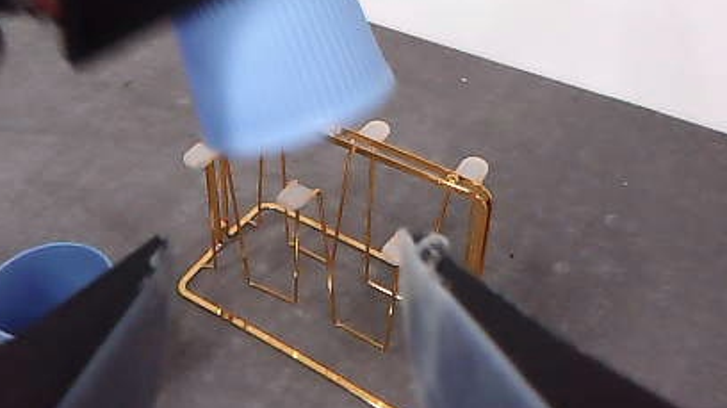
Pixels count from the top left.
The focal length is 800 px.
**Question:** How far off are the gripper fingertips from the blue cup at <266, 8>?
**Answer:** 0.186 m

